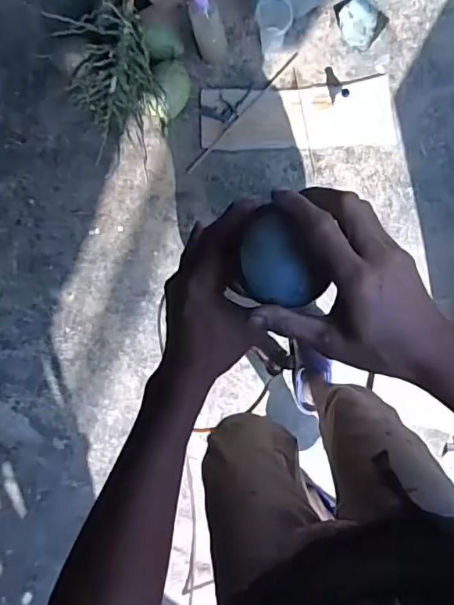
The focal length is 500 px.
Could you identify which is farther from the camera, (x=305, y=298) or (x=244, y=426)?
(x=244, y=426)

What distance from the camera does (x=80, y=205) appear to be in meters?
1.379

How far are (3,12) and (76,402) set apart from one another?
3.461ft

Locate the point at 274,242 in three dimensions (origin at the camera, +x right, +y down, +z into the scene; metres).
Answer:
(0.038, -0.046, 0.379)

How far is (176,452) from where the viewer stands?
451 millimetres

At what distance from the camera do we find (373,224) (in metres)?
0.355

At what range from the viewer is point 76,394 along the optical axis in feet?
4.705

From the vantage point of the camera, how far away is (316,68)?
131.3cm

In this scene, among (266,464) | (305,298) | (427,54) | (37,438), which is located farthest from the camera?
(37,438)

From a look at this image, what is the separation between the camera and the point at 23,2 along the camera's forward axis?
1320 millimetres

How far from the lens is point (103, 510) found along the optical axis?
437 millimetres

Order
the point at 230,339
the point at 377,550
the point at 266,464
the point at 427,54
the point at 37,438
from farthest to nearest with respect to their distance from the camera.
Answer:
the point at 37,438
the point at 427,54
the point at 266,464
the point at 377,550
the point at 230,339

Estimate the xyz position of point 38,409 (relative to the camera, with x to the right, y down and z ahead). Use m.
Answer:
(-0.504, 0.286, 1.439)

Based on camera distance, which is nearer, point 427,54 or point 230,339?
point 230,339

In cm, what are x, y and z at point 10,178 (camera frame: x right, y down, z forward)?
(-57.5, -33.8, 140.0)

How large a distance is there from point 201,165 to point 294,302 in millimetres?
1059

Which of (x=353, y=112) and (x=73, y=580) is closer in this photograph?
(x=73, y=580)

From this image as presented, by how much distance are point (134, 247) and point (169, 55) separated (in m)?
0.507

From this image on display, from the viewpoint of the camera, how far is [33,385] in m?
1.445

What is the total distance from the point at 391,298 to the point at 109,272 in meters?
1.144

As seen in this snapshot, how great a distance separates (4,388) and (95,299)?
35.0cm

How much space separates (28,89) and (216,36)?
1.767ft

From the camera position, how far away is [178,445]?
45.2 centimetres
